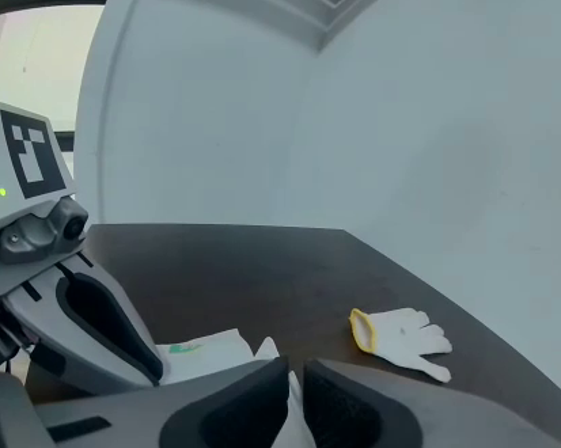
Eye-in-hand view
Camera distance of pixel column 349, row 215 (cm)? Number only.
81.1

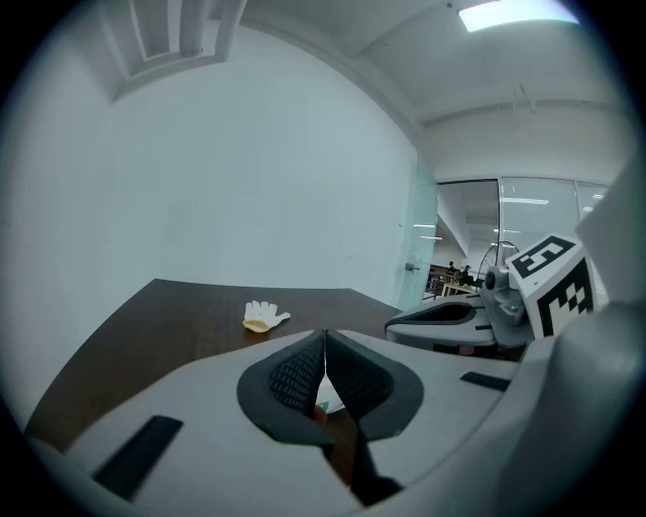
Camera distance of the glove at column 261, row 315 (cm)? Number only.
49.4

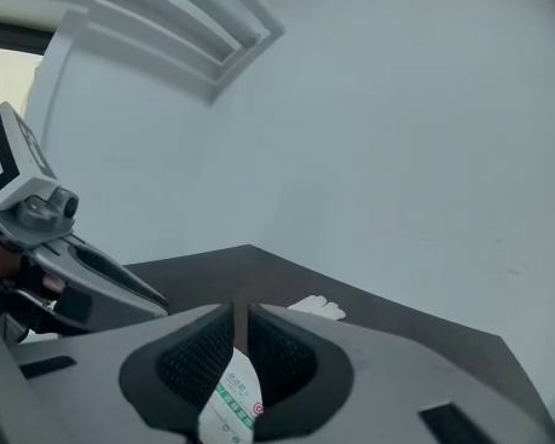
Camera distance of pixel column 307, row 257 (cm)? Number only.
83.2

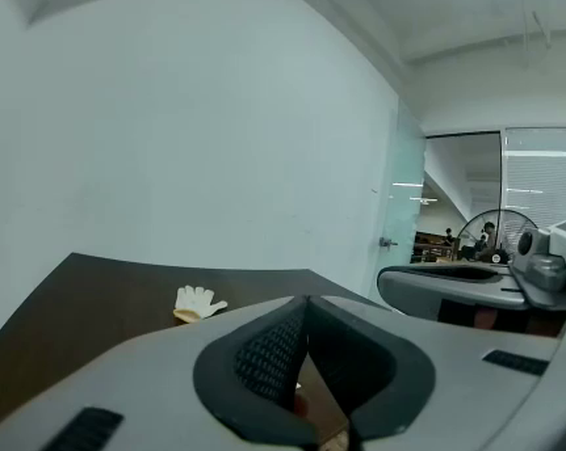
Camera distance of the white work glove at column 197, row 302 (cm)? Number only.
61.3

